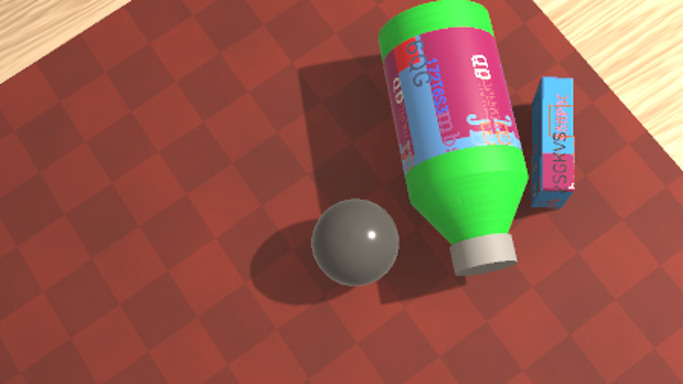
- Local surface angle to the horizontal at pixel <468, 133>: 5°
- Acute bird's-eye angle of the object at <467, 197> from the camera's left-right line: 81°
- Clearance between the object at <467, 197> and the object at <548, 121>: 0.005 m
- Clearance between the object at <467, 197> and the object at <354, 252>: 0.012 m
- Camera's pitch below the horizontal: 74°
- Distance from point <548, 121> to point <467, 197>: 0.061 m
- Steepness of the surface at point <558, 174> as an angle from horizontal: 0°
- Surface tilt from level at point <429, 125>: 30°
